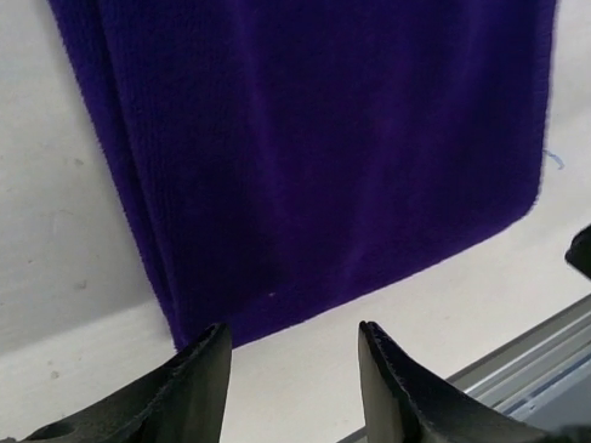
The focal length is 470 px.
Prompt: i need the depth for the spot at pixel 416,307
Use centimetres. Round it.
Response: Around 24 cm.

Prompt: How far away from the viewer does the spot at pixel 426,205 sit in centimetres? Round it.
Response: Maybe 19 cm.

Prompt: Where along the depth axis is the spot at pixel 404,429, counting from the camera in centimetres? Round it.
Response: 7 cm, roughly.

